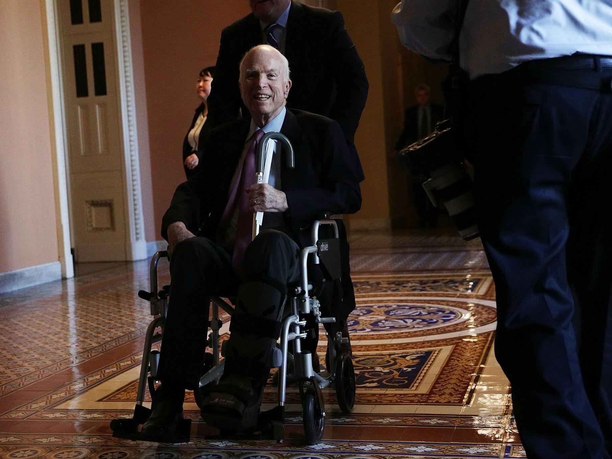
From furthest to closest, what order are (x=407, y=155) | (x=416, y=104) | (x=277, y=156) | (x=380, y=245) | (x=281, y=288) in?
(x=416, y=104) > (x=380, y=245) > (x=277, y=156) > (x=281, y=288) > (x=407, y=155)

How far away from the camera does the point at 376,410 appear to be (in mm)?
2167

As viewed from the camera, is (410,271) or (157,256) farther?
(410,271)

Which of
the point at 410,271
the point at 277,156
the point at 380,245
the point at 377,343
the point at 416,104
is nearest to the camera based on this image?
the point at 277,156

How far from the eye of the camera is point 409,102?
10.9 metres

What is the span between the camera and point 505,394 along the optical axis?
223 cm

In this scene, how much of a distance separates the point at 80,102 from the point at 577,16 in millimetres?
6727

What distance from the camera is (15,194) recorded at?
563 cm

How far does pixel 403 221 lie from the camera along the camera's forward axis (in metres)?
10.7

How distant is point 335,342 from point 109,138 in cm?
567

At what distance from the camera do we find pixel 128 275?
19.9 ft

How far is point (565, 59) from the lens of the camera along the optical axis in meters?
1.27

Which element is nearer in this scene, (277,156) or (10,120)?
(277,156)

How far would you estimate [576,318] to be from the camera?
144 cm

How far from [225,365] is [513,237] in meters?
0.76

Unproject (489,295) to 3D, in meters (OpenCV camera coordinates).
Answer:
(1.05, 0.38, 4.19)

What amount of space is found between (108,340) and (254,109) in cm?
175

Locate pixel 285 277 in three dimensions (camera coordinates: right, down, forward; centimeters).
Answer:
(-5, 12, 182)

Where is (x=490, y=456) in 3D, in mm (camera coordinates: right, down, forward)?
(432, 530, 1710)

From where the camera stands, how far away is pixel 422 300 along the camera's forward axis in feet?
13.6

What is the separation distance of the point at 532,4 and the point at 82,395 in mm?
1953

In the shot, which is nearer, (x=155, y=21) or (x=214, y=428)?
(x=214, y=428)

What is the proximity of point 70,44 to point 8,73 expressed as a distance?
182 centimetres
